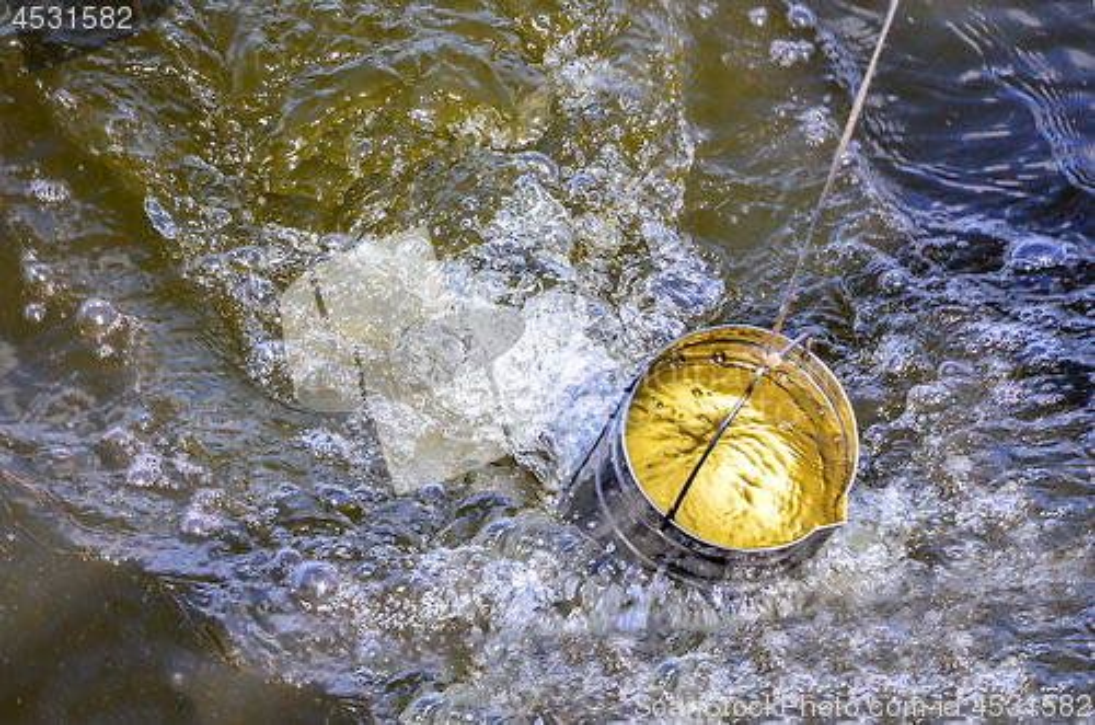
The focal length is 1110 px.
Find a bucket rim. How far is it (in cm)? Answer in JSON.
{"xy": [807, 358], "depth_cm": 111.4}
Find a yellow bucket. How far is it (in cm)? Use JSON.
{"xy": [739, 474], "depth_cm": 113.9}
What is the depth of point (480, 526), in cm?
118.8
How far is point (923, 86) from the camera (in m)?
1.61
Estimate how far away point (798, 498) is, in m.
1.13
